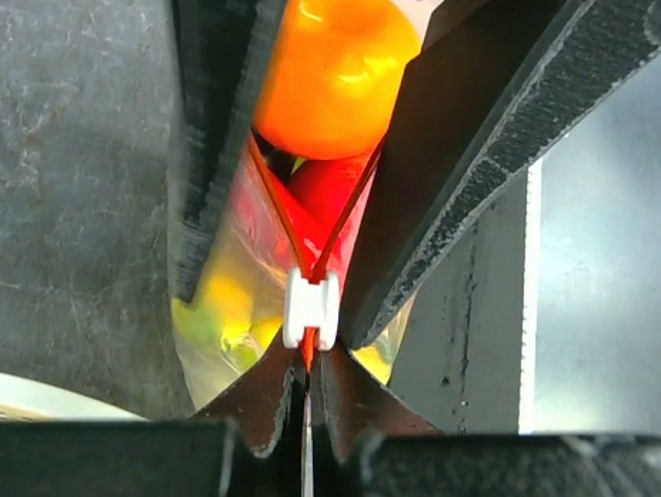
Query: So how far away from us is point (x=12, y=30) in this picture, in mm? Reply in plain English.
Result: The camera is separated from point (x=12, y=30) by 361 millimeters.
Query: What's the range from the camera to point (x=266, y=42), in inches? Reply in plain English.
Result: From the viewpoint of this photo, point (x=266, y=42) is 3.0 inches away.
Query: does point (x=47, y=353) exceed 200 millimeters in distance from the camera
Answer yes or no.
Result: Yes.
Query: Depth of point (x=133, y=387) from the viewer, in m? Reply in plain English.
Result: Point (x=133, y=387) appears at a camera distance of 0.325 meters.
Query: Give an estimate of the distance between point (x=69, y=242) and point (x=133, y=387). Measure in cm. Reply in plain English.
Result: The distance from point (x=69, y=242) to point (x=133, y=387) is 9.7 centimeters.
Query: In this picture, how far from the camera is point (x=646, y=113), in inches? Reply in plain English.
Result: The camera sees point (x=646, y=113) at a depth of 24.7 inches.
